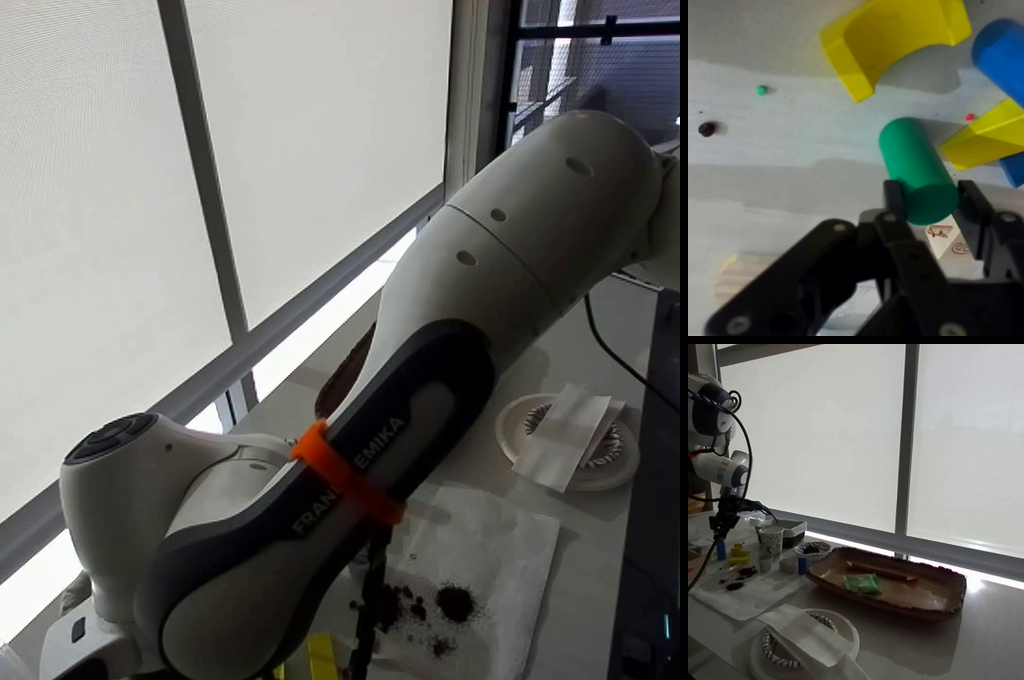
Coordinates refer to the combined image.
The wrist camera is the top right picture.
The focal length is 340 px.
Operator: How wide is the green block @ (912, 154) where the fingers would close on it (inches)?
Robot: about 1.0 inches
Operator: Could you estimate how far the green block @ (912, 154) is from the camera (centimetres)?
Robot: about 17.1 centimetres
